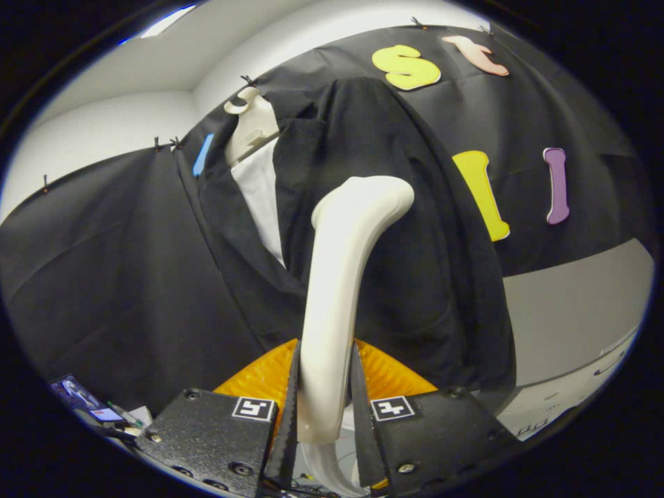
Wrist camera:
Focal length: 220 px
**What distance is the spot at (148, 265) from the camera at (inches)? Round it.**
28 in

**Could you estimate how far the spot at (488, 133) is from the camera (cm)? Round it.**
43 cm

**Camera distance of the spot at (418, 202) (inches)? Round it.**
8 in

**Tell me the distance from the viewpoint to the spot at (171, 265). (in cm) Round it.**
81 cm

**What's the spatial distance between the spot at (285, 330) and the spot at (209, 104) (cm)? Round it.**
213 cm

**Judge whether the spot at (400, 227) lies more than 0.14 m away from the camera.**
yes

